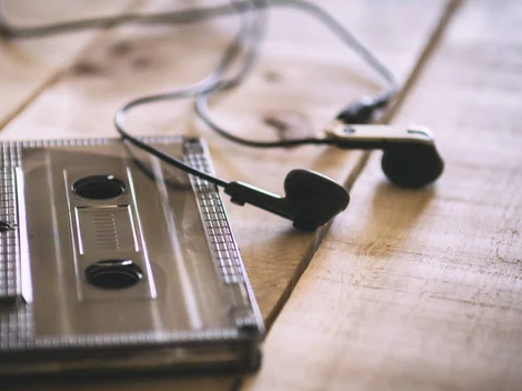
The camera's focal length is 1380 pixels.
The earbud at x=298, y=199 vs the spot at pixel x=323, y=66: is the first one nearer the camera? Yes
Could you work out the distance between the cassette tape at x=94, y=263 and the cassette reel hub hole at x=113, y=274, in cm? 0.5 cm
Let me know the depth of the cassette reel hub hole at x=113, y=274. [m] 0.296 m
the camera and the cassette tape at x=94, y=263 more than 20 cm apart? Yes
